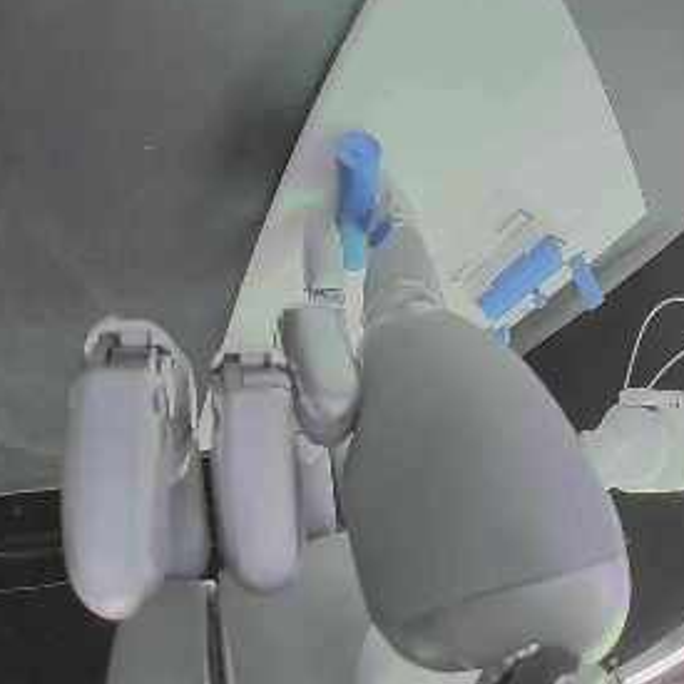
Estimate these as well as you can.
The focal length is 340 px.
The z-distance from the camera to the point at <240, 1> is 0.061 meters.
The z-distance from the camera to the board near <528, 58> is 0.090 meters.
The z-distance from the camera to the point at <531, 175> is 0.147 meters.
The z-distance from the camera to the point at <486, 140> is 0.119 meters.
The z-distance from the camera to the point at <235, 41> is 0.069 meters.
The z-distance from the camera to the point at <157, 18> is 0.057 meters.
